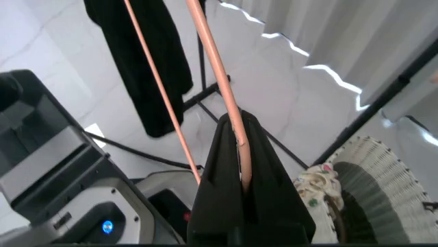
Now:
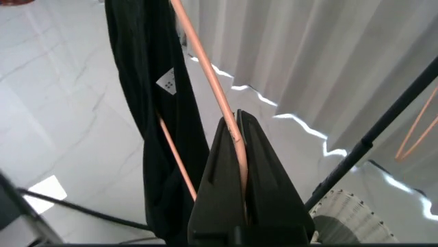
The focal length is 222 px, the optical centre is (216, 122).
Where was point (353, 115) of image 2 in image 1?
[395, 65]
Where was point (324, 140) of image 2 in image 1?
[358, 94]
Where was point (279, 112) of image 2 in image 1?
[310, 63]
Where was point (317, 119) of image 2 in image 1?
[351, 71]
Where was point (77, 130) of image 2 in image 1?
[111, 77]
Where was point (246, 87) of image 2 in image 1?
[277, 35]
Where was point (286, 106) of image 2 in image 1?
[318, 57]
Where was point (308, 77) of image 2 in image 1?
[348, 21]
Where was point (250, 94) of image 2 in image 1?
[281, 42]
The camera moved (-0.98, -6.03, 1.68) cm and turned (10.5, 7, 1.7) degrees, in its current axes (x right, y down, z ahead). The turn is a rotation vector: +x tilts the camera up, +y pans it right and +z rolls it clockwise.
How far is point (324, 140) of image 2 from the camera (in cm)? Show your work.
In image 1: (358, 94)
Lens distortion: small
Without the rotation = (358, 94) rotated by (-10.5, -7, -1.7) degrees = (321, 132)
Disparity in y = 132 - 140 = -8 px, too small to triangulate
Estimated depth ~ 146.6 cm
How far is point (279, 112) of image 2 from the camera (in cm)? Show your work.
In image 1: (310, 63)
Lens distortion: small
Without the rotation = (310, 63) rotated by (-10.5, -7, -1.7) degrees = (276, 104)
Disparity in y = 104 - 112 = -8 px, too small to triangulate
Estimated depth ~ 157.6 cm
